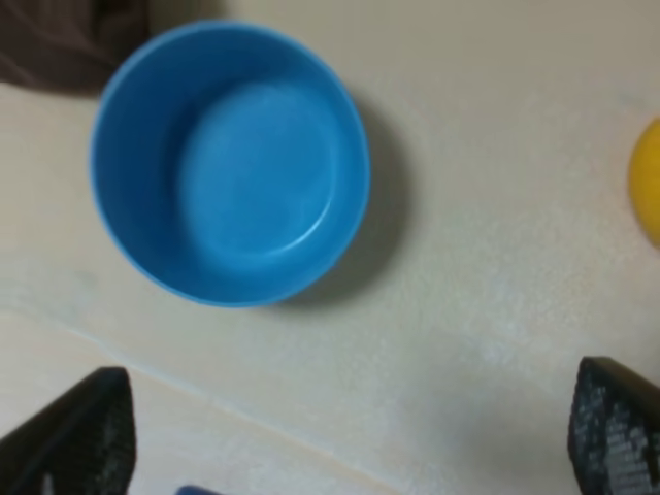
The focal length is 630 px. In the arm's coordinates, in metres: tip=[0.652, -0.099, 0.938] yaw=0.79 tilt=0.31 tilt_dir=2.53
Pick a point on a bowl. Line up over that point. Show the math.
Bowl: at (230, 150)
Where the gripper would land: (344, 272)
Error right in the picture ≈ -0.055 m
Error up in the picture ≈ 0.060 m
Picture right, in the arm's axes = (cos(yaw), sin(yaw)) = (cos(0.79), sin(0.79)) = (0.704, 0.710)
Picture up, in the arm's axes = (-sin(yaw), cos(yaw)) = (-0.710, 0.704)
Move = error right × picture right + error up × picture up = -0.055 × (0.704, 0.710) + 0.060 × (-0.710, 0.704) = (-0.081, 0.003) m
Goal = tip + move = (0.652, -0.099) + (-0.081, 0.003) = (0.571, -0.096) m
Distance to move = √((-0.081)² + 0.003²) = 0.081 m
Lined up already (within 0.02 m)? 0.081 ≥ 0.02, so no
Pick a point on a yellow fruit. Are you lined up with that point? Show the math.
Yellow fruit: at (645, 164)
Where the gripper would land: (344, 272)
Error right in the picture ≈ 0.134 m
Error up in the picture ≈ 0.054 m
Picture right, in the arm's axes = (cos(yaw), sin(yaw)) = (cos(0.79), sin(0.79)) = (0.704, 0.710)
Picture up, in the arm's axes = (-sin(yaw), cos(yaw)) = (-0.710, 0.704)
Move = error right × picture right + error up × picture up = 0.134 × (0.704, 0.710) + 0.054 × (-0.710, 0.704) = (0.056, 0.133) m
Goal = tip + move = (0.652, -0.099) + (0.056, 0.133) = (0.708, 0.034) m
Distance to move = √(0.056² + 0.133²) = 0.144 m
Lined up (within 0.02 m)? 0.144 ≥ 0.02, so no
